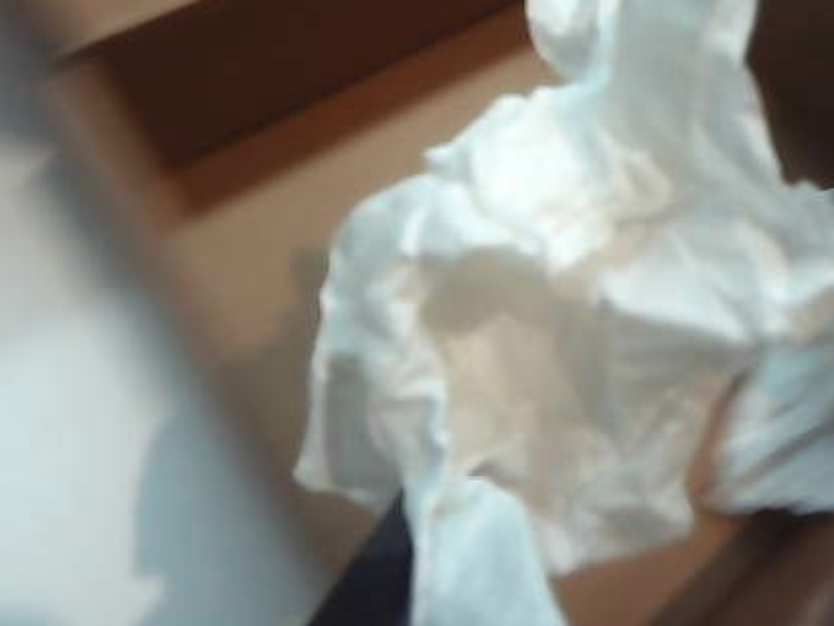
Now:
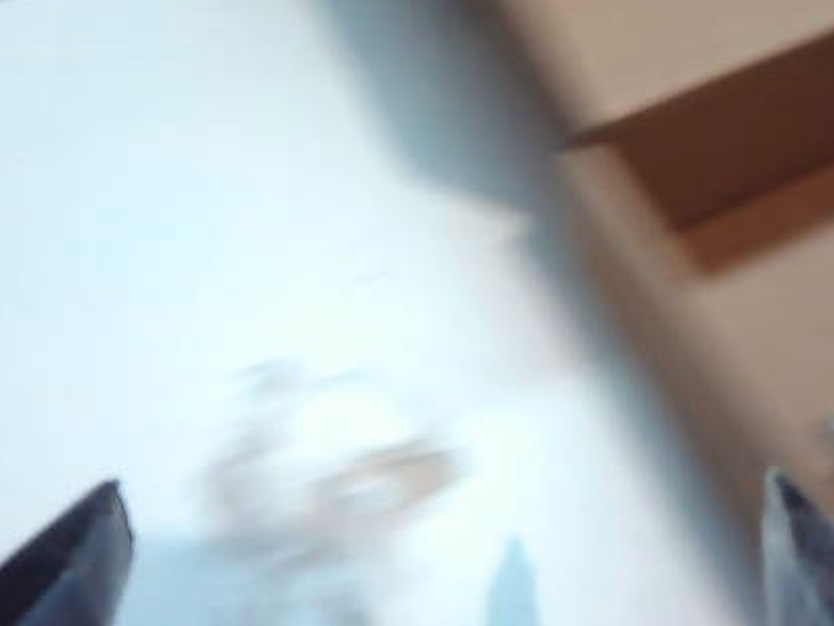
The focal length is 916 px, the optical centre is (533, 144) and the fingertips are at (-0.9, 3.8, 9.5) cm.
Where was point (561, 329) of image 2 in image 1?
[80, 261]
